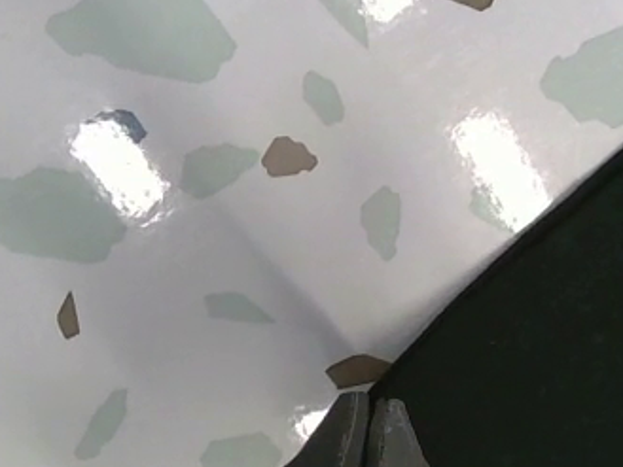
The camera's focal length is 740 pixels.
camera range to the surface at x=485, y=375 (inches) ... 7
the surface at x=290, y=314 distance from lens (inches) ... 7
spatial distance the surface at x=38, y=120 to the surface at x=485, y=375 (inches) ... 4
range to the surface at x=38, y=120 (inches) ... 6
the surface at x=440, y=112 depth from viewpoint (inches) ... 6
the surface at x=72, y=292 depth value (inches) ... 6
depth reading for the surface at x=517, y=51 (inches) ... 6
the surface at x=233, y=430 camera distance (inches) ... 7
